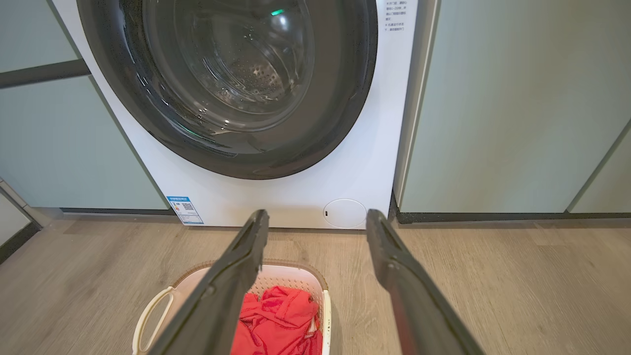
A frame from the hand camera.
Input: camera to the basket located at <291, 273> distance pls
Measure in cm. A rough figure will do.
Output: 47 cm
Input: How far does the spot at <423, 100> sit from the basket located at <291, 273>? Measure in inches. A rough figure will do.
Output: 16 in
